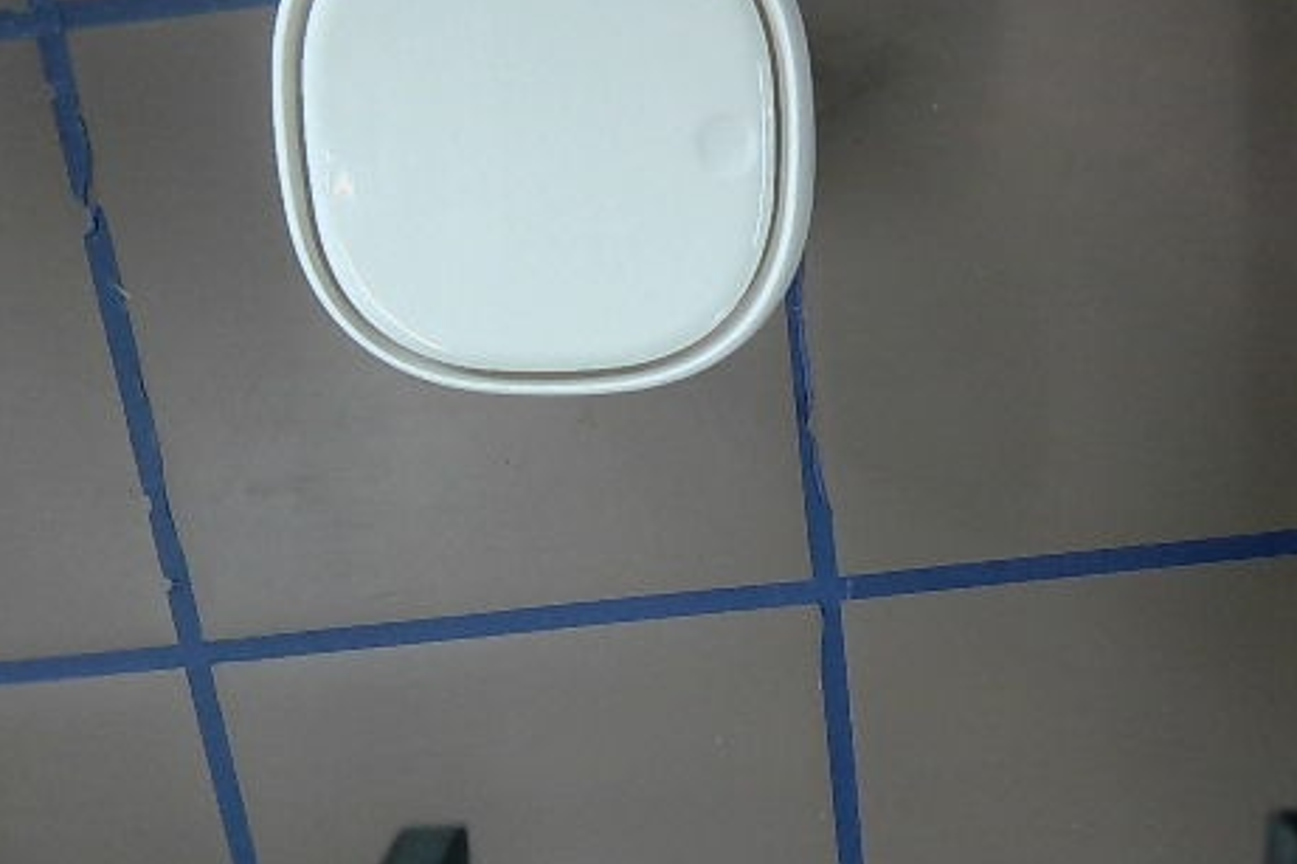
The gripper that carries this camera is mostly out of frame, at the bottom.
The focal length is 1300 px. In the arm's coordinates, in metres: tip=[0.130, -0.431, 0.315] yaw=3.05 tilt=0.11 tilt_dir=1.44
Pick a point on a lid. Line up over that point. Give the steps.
Lid: pixel (547, 128)
Spot straight below the gripper: (802, 355)
Offset right in the picture ≈ -0.064 m
Offset up in the picture ≈ 0.085 m
Picture right, in the arm's axes = (cos(yaw), sin(yaw)) = (cos(3.05), sin(3.05)) = (-0.996, 0.091)
Picture up, in the arm's axes = (-sin(yaw), cos(yaw)) = (-0.091, -0.996)
Move = offset right × picture right + offset up × picture up = -0.064 × (-0.996, 0.091) + 0.085 × (-0.091, -0.996) = (0.056, -0.090) m
New position = tip + move = (0.130, -0.431) + (0.056, -0.090) = (0.186, -0.521) m
Distance to move = √(0.056² + (-0.090)²) = 0.106 m
Lined up before moving (within 0.02 m)? 0.106 ≥ 0.02, so no
